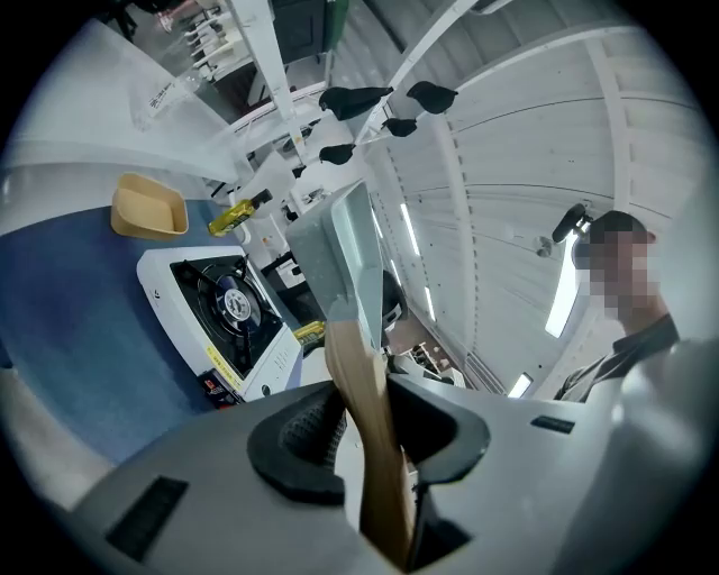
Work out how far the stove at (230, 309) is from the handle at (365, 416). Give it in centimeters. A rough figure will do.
31 cm

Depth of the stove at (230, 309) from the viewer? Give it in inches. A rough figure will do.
11 in

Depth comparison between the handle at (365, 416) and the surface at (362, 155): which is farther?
the surface at (362, 155)

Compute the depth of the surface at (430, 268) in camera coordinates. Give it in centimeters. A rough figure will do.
409 cm

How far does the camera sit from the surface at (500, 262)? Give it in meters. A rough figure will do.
1.99 m

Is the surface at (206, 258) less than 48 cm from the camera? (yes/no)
yes

